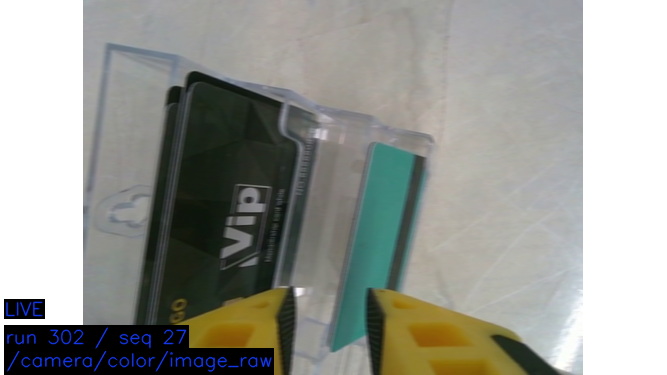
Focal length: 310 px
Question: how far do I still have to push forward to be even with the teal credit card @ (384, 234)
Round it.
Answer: Around 0.04 m.

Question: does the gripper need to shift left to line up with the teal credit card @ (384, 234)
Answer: No.

